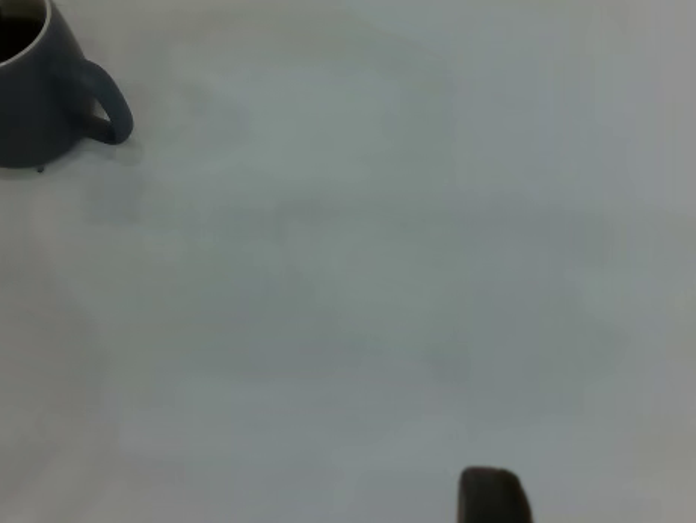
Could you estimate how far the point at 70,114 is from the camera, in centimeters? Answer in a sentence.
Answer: It's about 55.6cm away.
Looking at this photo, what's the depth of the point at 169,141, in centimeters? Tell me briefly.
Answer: Approximately 58.6cm.
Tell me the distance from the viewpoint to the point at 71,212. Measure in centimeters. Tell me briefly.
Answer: Depth: 55.8cm.
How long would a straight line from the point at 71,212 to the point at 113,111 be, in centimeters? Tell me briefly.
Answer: Roughly 6.6cm.
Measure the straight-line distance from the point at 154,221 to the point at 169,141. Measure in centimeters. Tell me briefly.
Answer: Estimated: 6.1cm.
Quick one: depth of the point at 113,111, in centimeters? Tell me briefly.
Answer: 55.3cm.
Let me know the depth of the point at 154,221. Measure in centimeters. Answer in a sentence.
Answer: The camera is 55.5cm from the point at 154,221.
